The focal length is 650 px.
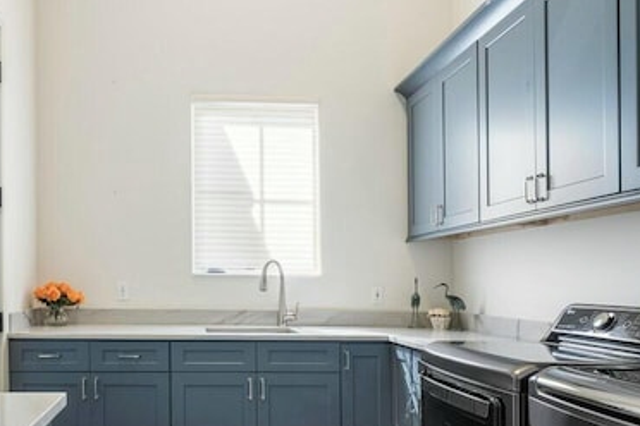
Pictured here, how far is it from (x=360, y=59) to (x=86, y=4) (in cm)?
175

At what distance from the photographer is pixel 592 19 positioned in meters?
2.36

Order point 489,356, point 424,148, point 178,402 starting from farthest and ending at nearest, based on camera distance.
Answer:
point 424,148 → point 178,402 → point 489,356

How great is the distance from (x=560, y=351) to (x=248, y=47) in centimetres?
274

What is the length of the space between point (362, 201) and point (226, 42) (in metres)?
1.32

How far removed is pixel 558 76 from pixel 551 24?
214 millimetres

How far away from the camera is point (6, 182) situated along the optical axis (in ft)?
10.7

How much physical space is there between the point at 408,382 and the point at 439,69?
5.61ft

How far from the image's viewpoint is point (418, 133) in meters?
4.06

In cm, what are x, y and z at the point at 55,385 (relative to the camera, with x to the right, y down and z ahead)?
(-140, 91, 326)

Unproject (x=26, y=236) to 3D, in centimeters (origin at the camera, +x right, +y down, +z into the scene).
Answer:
(-169, 13, 361)

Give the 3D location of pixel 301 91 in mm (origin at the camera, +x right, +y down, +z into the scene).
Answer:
(-124, -764, 4207)

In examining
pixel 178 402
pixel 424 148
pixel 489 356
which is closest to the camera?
pixel 489 356

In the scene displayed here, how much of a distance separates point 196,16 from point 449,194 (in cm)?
194

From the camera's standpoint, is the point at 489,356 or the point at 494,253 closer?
the point at 489,356

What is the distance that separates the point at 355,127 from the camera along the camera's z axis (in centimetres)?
424

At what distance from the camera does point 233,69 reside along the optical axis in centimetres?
415

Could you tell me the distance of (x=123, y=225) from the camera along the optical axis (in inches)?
155

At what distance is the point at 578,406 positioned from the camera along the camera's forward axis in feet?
5.17

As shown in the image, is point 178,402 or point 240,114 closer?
point 178,402

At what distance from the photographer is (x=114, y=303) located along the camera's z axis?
12.7 feet

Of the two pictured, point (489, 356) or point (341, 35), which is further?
point (341, 35)

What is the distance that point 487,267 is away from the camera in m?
3.76
